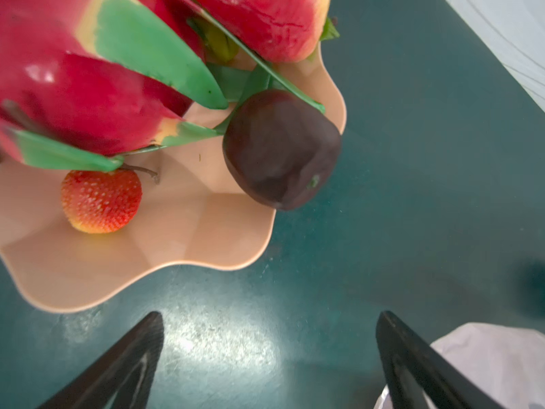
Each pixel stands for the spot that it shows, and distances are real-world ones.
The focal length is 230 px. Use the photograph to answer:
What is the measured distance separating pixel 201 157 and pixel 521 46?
373 mm

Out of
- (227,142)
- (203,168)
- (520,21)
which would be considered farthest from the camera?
(520,21)

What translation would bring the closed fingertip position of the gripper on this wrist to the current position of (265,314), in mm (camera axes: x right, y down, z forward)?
(-5, 52, 132)

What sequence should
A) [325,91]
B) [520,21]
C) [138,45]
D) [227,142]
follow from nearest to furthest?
[138,45]
[227,142]
[325,91]
[520,21]

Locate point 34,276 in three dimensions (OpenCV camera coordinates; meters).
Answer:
(-0.118, 0.033, 0.112)

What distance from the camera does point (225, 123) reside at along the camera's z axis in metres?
0.135

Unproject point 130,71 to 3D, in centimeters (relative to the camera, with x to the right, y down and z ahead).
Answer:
(-5.8, -5.0, 9.1)

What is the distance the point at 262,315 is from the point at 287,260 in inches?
2.18

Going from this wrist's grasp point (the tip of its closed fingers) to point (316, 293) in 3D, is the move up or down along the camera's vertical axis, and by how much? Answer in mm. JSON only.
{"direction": "down", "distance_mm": 38}

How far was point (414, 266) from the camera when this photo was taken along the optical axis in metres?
0.281

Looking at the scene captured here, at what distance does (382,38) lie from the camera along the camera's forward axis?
0.225 m

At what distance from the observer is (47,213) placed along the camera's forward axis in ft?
0.424

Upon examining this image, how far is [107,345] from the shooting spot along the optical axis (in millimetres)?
186

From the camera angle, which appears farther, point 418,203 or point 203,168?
point 418,203

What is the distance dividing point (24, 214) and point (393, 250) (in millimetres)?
314

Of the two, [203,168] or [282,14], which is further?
[203,168]

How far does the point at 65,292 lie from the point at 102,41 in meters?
0.111

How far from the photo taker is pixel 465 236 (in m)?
0.303

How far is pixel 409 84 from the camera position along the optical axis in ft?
0.796

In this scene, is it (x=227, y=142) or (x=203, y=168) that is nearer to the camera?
(x=227, y=142)

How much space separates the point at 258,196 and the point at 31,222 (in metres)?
0.125

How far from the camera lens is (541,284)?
375mm

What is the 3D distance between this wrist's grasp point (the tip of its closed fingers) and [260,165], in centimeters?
6.8

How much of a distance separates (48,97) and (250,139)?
0.078 m

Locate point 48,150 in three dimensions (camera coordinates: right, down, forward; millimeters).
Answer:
(-92, -21, 93)

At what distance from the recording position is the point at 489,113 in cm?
28.6

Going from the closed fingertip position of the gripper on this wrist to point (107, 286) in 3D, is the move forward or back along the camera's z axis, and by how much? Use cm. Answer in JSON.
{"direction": "forward", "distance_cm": 2.8}
